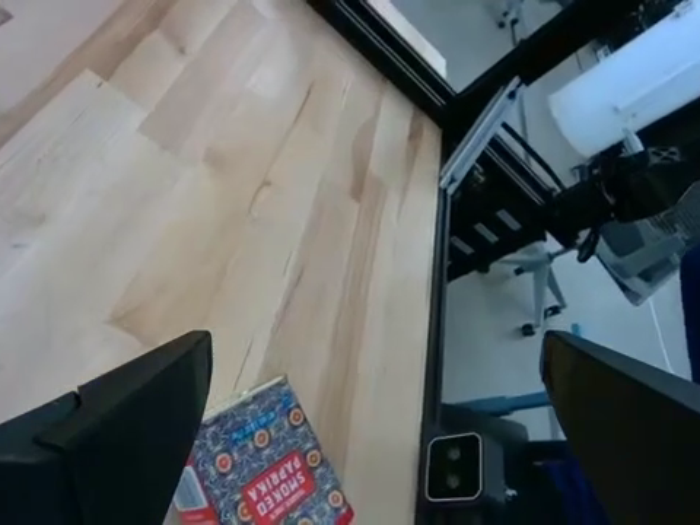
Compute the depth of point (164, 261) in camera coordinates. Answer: 27.1 cm.
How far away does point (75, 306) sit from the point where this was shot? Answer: 22.9 cm.
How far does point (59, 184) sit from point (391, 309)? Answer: 25.0 cm.
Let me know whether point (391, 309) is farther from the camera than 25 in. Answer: No.
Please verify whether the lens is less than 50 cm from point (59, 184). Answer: Yes.
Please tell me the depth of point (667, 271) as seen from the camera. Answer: 204.3 cm.
